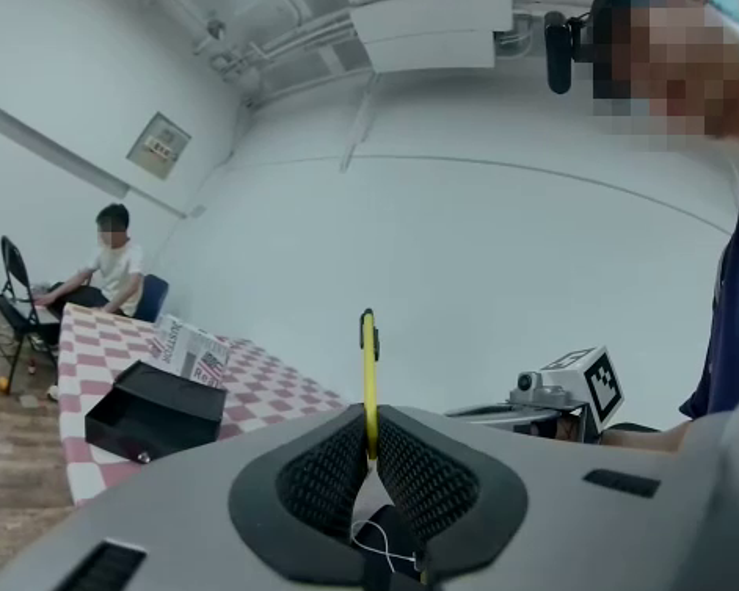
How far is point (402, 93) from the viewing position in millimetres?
1471

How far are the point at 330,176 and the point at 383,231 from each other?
64.9 cm

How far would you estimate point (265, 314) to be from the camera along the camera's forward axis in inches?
55.62

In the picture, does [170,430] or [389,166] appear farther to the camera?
[389,166]

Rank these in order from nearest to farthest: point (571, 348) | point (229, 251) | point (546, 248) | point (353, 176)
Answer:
point (571, 348)
point (546, 248)
point (353, 176)
point (229, 251)

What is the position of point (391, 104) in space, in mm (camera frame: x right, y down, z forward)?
(164, -1441, 1475)

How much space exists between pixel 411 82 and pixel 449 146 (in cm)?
89.0

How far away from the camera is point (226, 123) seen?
213.5 centimetres

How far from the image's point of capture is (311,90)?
1.906 meters

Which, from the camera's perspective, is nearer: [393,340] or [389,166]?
[393,340]

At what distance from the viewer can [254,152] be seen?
2042mm

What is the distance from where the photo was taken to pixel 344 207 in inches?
54.05

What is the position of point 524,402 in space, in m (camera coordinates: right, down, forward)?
(0.168, 0.117, 0.218)

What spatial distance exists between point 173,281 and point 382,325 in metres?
2.324

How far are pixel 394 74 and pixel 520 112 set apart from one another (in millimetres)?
1158

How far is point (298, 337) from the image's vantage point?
1272 millimetres

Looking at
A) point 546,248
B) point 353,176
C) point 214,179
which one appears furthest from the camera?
point 214,179

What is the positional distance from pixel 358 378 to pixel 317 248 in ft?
2.546

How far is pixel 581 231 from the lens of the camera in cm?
81.3

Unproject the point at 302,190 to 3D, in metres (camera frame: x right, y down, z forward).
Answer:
(-0.485, -0.754, 1.574)

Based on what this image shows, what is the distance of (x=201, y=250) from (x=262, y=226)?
857 millimetres

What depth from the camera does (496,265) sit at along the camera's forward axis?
948mm

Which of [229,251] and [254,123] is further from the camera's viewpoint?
[254,123]
